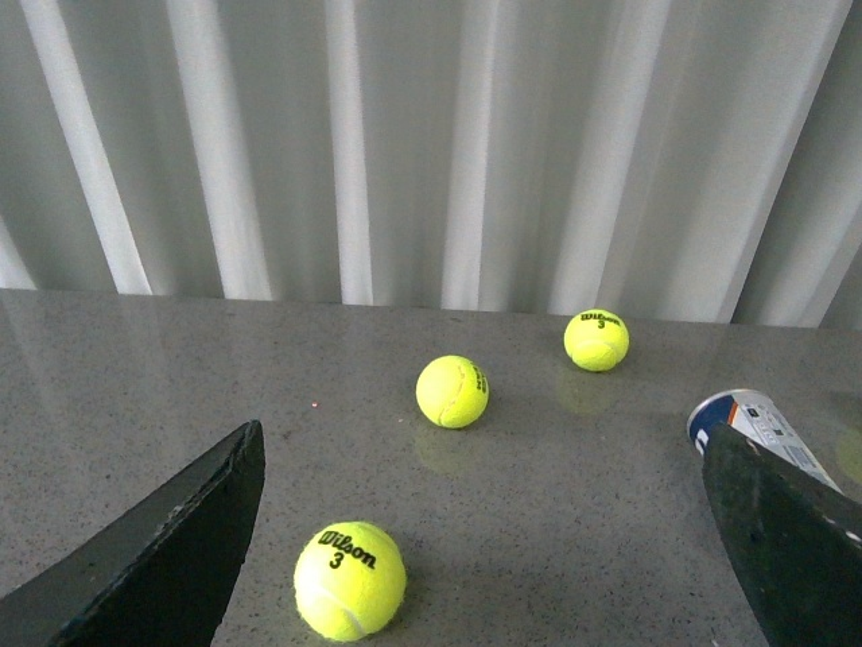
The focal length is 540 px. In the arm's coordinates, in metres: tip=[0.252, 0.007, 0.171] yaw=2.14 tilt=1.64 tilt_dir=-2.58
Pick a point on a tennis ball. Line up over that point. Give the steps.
Tennis ball: at (348, 576)
Going straight down, the gripper lands: below the image
Error right in the image ≈ -0.050 m
Error up in the image ≈ 0.132 m
Image right, in the arm's axes = (cos(yaw), sin(yaw)) = (cos(2.14), sin(2.14)) = (-0.539, 0.842)
Image up, in the arm's axes = (-sin(yaw), cos(yaw)) = (-0.842, -0.539)
Move = error right × image right + error up × image up = -0.050 × (-0.539, 0.842) + 0.132 × (-0.842, -0.539) = (-0.084, -0.113) m
New position = tip + move = (0.252, 0.007) + (-0.084, -0.113) = (0.168, -0.106) m
Distance to move = √((-0.084)² + (-0.113)²) = 0.141 m
Already lined up (within 0.02 m)? 0.141 ≥ 0.02, so no
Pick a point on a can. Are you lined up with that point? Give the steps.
Can: at (746, 410)
Going straight down, the gripper lands: below the image
Error right in the image ≈ 0.253 m
Error up in the image ≈ 0.275 m
Image right, in the arm's axes = (cos(yaw), sin(yaw)) = (cos(2.14), sin(2.14)) = (-0.539, 0.842)
Image up, in the arm's axes = (-sin(yaw), cos(yaw)) = (-0.842, -0.539)
Move = error right × image right + error up × image up = 0.253 × (-0.539, 0.842) + 0.275 × (-0.842, -0.539) = (-0.368, 0.065) m
New position = tip + move = (0.252, 0.007) + (-0.368, 0.065) = (-0.116, 0.072) m
Distance to move = √((-0.368)² + 0.065²) = 0.374 m
Lined up (within 0.02 m)? 0.374 ≥ 0.02, so no
